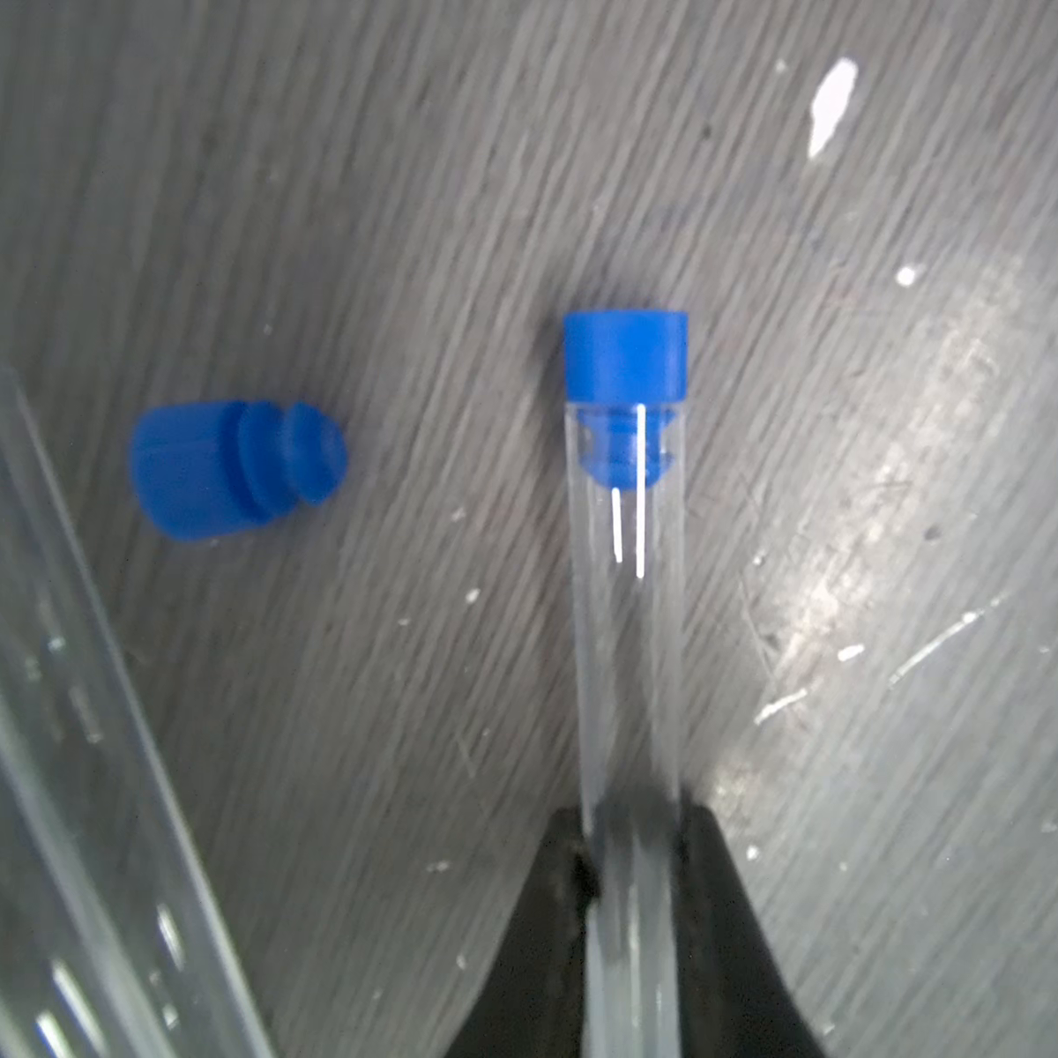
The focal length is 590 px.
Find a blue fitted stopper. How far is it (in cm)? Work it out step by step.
Location: (625, 350)
Edge pixels: (565, 357), (686, 357)
Size in the image = 686 - 565 = 121 px
Real size ≈ 1.5 cm
Distance = focal length × real size / size in the image = 590 × 1.5 / 121 = 7.3 cm
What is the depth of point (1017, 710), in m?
0.094
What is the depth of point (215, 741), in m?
0.091
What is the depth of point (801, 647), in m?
0.091
